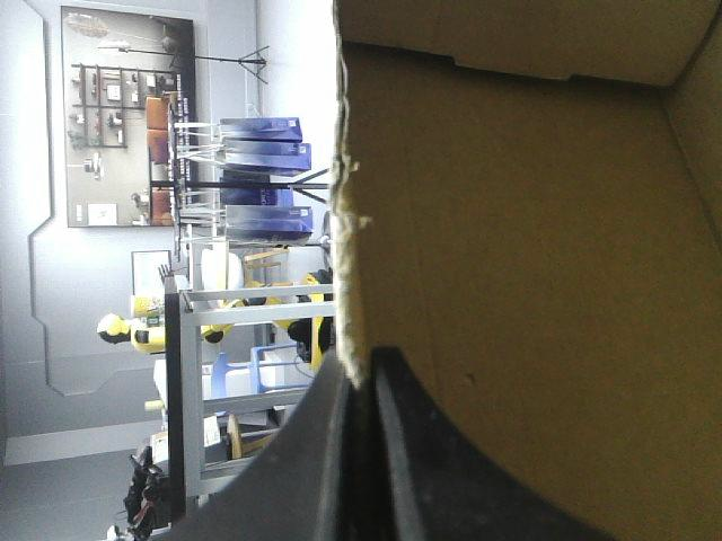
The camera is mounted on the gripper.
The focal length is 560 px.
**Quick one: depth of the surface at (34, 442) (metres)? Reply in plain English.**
4.94 m.

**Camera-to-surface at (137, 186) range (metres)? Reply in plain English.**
The depth is 5.83 m.

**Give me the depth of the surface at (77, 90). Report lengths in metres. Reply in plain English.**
About 5.57 m.

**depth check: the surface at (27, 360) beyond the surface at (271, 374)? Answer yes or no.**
yes

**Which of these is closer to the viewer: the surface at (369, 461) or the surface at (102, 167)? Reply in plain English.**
Going with the surface at (369, 461).

